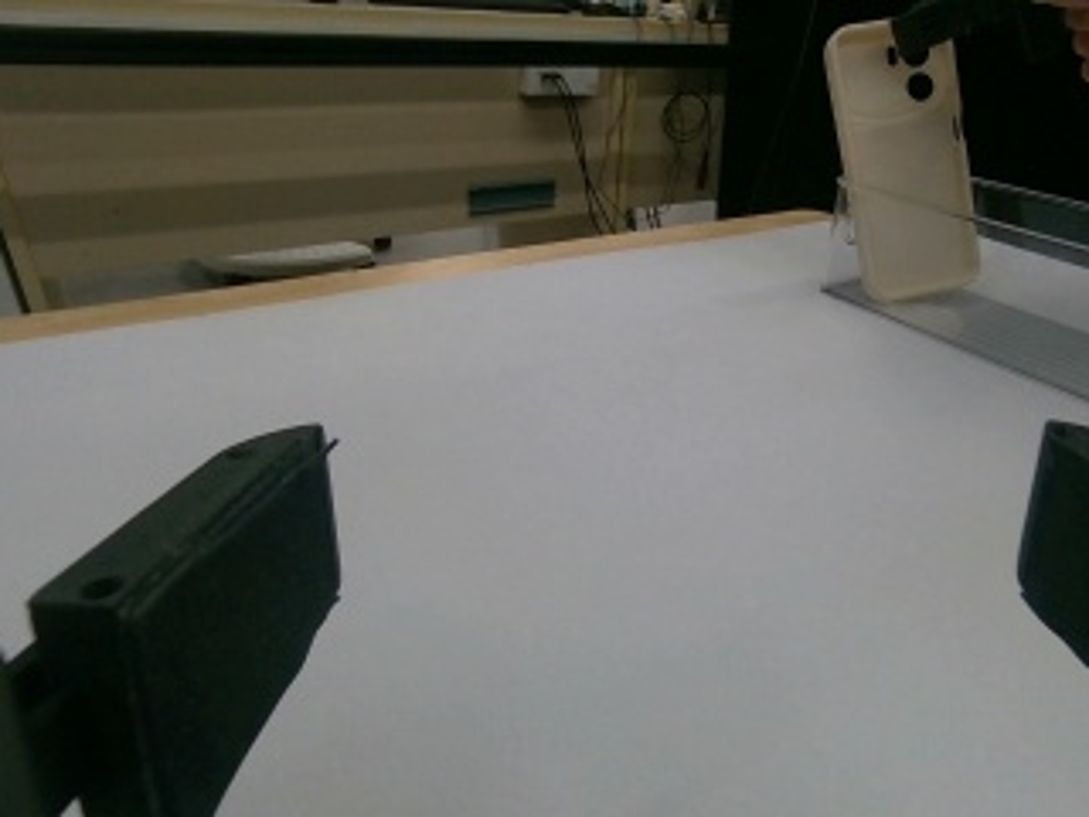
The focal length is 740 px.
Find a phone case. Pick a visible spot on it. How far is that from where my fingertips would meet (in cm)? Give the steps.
Where the fingertips would meet: pixel (659, 457), depth ~ 11.4 cm
Phone case: pixel (893, 97), depth ~ 45.3 cm
Forward = object depth - fingertip depth = 45.3 - 11.4 = 33.9 cm
Right of the fingertips ~ 17.3 cm
Down from the fingertips ~ -20.0 cm
Straight-line distance = sqrt(forward**2 + right**2 + down**2) = sqrt(33.9**2 + 17.3**2 + (-20.0)**2) = 43.0 cm
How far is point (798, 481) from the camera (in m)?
0.291
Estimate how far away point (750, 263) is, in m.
0.538
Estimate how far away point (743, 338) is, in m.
0.416
